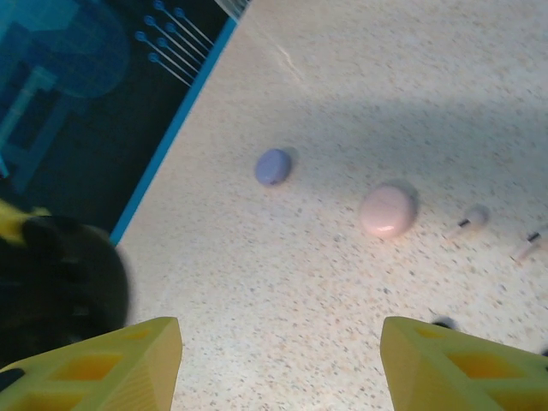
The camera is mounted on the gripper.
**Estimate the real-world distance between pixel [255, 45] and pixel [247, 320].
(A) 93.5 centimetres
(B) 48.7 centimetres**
B

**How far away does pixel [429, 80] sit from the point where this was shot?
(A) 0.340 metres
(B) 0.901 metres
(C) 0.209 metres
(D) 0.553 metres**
A

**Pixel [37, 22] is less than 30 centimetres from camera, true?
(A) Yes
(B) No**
B

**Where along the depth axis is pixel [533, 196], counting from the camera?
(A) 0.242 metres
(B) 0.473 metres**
A

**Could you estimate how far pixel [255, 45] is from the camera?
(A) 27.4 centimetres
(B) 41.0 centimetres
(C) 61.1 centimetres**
C

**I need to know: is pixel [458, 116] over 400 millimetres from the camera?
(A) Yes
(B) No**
B

